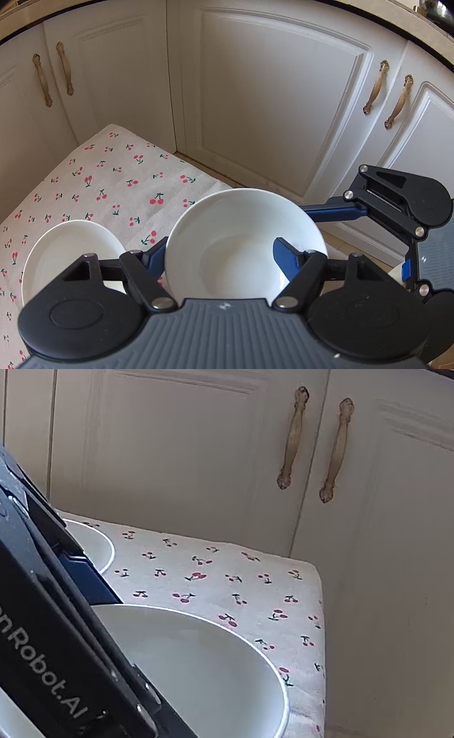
how far away is the surface at [449, 677] from the camera in this shot 70.8 centimetres, roughly.
Depth comparison between the surface at [186, 664] and the surface at [375, 675]: which is farther? The more distant is the surface at [375, 675].
Compare the bowl at [227, 698] with the surface at [400, 584]: which one is closer to the camera? That would be the bowl at [227, 698].
The bowl at [227, 698] is how far from the surface at [32, 594]? Just about 11.3 centimetres.
Work out how far the surface at [187, 669] is from the camera's viewpoint. Estimated at 18.9 centimetres.
What distance separates the surface at [182, 580] from the surface at [375, 675]? Just about 48.0 centimetres.
Does the camera see the surface at [182, 580] from a shorter distance than the surface at [32, 594]? (yes/no) no
